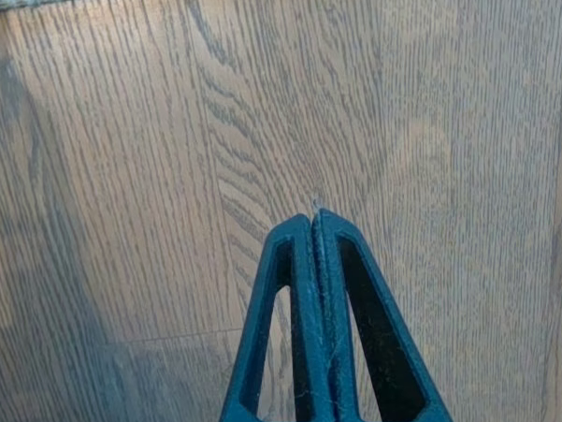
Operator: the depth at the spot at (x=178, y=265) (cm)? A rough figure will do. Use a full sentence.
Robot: The distance from the camera to the spot at (x=178, y=265) is 48 centimeters.
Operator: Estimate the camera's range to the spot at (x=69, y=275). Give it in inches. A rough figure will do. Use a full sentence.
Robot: The z-distance from the camera to the spot at (x=69, y=275) is 19 inches.
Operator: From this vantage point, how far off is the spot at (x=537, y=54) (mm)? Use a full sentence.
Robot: Measured from the camera, the spot at (x=537, y=54) is 423 millimeters away.
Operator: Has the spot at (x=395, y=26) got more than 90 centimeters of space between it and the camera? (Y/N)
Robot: N
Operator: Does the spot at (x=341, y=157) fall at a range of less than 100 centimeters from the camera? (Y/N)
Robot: Y
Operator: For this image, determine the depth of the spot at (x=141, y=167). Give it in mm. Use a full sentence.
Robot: Relative to the camera, the spot at (x=141, y=167) sits at a depth of 452 millimeters.
